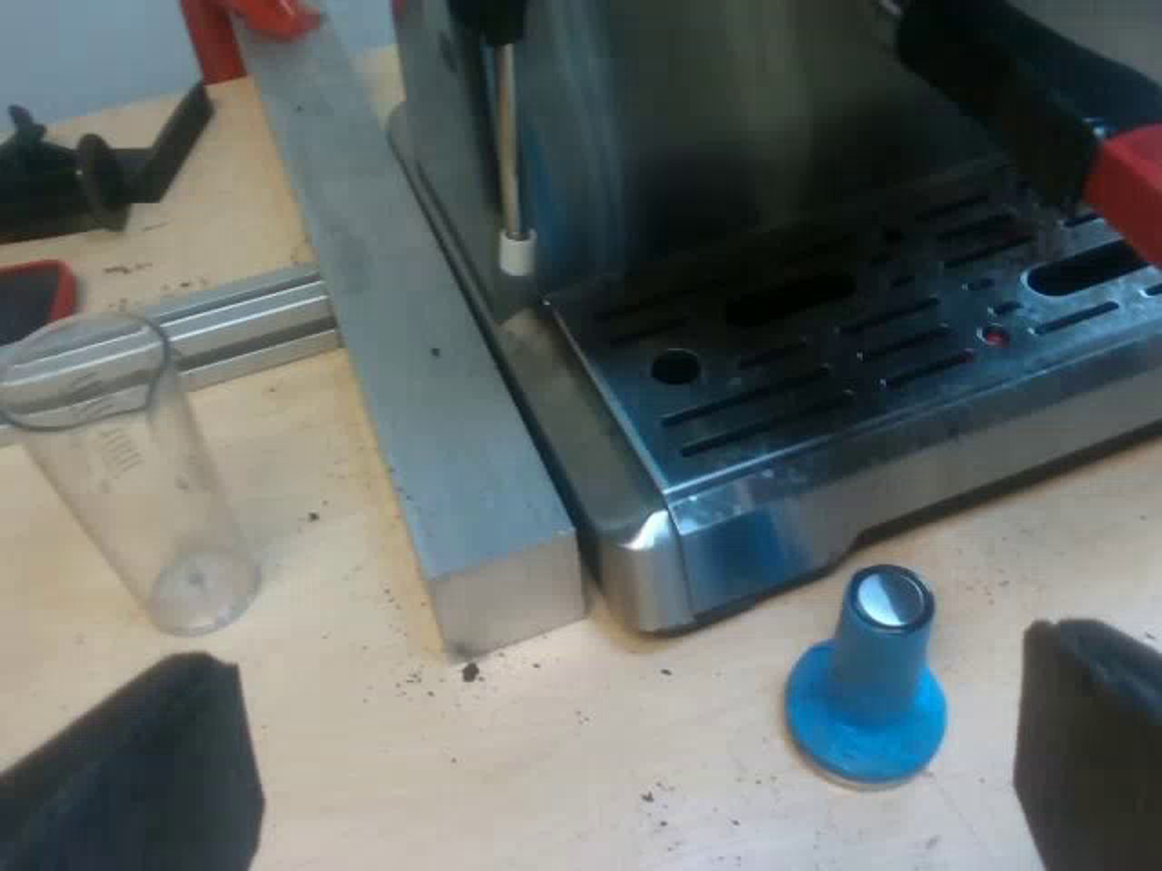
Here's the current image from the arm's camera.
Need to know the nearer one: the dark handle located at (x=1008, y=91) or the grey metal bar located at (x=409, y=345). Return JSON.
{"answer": "dark handle"}

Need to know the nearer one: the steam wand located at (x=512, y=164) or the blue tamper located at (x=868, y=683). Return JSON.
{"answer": "blue tamper"}

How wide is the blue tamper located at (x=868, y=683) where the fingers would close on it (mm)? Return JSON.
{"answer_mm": 45}

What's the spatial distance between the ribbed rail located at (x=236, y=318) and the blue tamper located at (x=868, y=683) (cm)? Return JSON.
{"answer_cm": 30.9}

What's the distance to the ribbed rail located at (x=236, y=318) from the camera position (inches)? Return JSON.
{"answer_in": 18.8}

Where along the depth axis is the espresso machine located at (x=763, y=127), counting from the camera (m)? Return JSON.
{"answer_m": 0.420}

